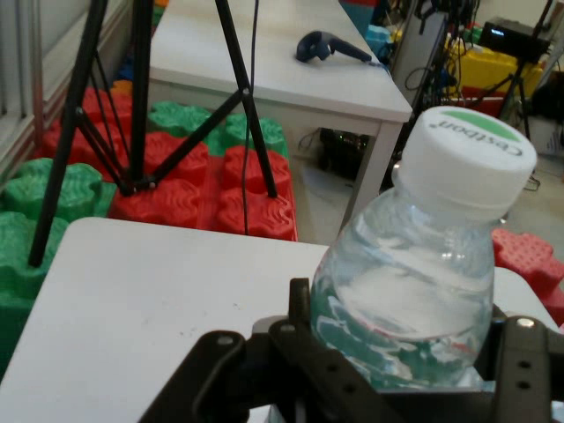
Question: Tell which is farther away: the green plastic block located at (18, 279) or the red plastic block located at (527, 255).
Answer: red plastic block

